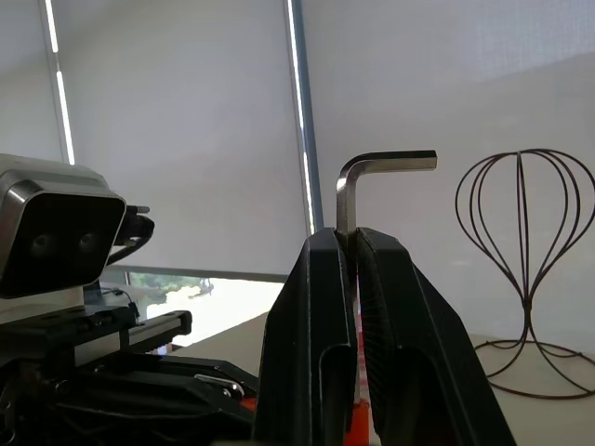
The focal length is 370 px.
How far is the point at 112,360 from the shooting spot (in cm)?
14.2

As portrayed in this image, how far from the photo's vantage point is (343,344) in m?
0.061

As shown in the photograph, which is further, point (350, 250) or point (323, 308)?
point (350, 250)

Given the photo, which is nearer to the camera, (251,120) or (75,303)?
(75,303)

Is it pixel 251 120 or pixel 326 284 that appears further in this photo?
pixel 251 120

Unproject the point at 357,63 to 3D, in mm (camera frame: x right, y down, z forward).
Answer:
(124, -305, 703)

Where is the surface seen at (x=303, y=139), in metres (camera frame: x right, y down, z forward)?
(0.023, -0.182, 0.813)

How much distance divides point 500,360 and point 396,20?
0.568 m

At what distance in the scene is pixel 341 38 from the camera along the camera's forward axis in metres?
0.717

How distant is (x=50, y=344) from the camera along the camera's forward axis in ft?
0.397

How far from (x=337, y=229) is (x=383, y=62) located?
0.660 meters

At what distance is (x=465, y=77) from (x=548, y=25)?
0.116 m

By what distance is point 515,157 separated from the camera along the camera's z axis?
1.703ft

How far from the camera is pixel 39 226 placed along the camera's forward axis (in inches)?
4.69

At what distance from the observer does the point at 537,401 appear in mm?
401

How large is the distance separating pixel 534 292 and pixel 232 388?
50.5 centimetres

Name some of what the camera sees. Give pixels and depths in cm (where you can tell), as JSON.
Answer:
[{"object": "holder", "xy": [357, 420]}, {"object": "stand", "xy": [524, 279], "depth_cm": 50.8}, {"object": "hex key", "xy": [346, 199], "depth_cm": 9.6}]

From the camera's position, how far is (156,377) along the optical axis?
12.8cm
